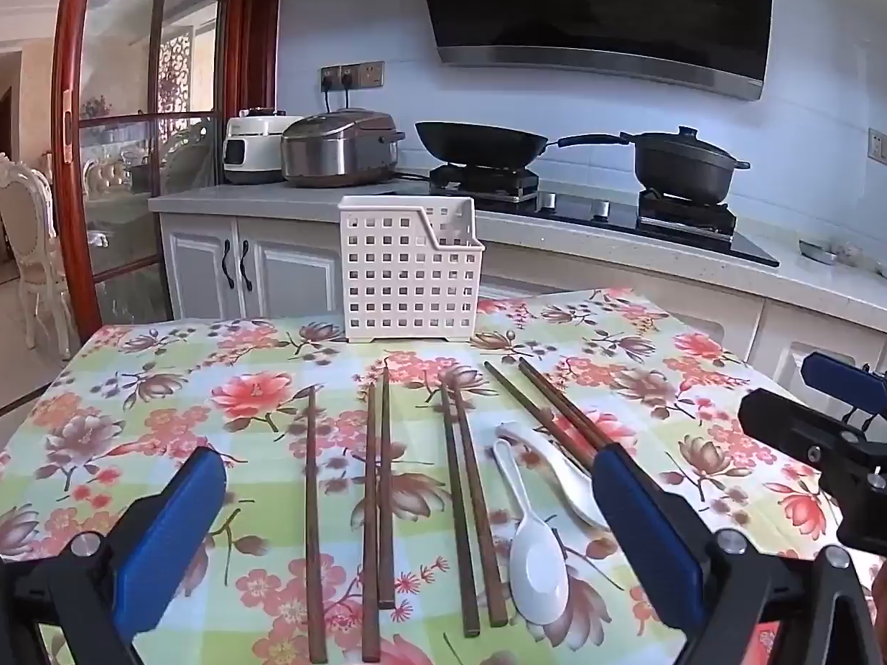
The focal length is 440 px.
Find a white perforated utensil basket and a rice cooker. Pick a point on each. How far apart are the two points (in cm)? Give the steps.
White perforated utensil basket: at (412, 253), depth: about 43.5 cm
Rice cooker: at (253, 159), depth: about 123.7 cm
Gap across the image: about 65.5 cm
Depth gap = 123.7 - 43.5 = 80.2 cm
Distance = sqrt(gap across the image^2 + depth gap^2) = sqrt(65.5^2 + 80.2^2) = 103.5 cm
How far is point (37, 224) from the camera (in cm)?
155.1
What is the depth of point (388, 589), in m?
0.202
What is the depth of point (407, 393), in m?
0.385
